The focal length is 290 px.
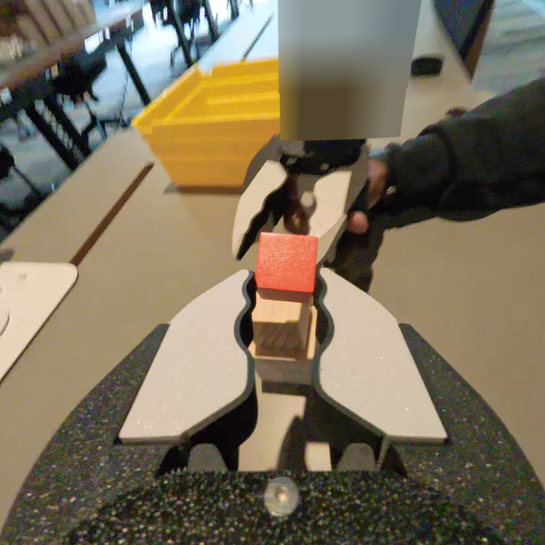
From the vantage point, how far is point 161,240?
1.357ft

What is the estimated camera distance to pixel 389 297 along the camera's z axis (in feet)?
0.921

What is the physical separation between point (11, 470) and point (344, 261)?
14.09 inches

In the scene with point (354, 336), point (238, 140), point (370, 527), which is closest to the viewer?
point (370, 527)

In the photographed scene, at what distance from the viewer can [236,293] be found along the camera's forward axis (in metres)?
0.111

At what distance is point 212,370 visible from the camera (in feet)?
0.252

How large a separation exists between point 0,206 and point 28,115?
0.598 m

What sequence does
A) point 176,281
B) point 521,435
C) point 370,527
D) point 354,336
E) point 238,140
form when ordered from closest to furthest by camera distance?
point 370,527
point 354,336
point 521,435
point 176,281
point 238,140

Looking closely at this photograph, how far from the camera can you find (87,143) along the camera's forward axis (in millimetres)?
2274

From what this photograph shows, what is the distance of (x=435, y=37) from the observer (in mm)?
767

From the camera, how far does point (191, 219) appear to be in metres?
0.431

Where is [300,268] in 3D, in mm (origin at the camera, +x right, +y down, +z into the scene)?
(12, -1, 123)

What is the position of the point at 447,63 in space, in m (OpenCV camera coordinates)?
(0.365, -0.427, 0.636)

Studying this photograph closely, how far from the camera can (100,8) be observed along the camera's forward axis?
4.900 meters

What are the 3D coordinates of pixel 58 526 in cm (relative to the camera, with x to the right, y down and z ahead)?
(-3.6, 4.3, 4.7)

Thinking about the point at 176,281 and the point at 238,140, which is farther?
the point at 238,140

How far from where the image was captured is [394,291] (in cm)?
28.4

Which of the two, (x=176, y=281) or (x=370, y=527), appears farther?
(x=176, y=281)

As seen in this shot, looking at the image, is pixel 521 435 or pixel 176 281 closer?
pixel 521 435

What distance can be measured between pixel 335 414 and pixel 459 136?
340 mm

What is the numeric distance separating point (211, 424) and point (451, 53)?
2.889 feet

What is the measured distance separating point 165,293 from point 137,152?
402mm

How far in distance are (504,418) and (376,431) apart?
20.9 centimetres
